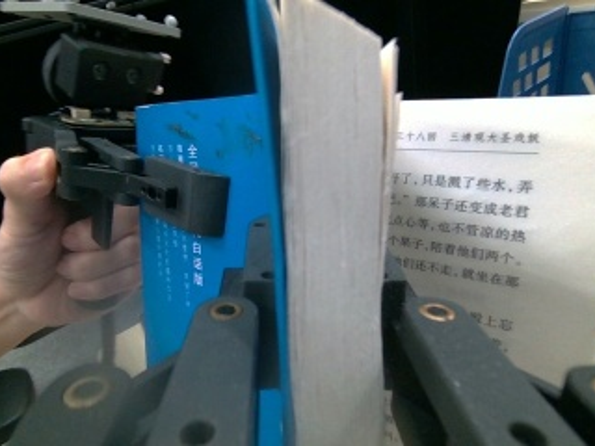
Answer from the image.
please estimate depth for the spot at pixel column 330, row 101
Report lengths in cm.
6.4
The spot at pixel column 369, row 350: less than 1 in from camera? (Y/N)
N
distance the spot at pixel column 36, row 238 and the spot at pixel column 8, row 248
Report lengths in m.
0.016
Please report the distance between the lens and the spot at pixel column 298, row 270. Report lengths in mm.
66
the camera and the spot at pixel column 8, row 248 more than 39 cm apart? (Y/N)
N
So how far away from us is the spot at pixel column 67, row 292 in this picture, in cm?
24.0
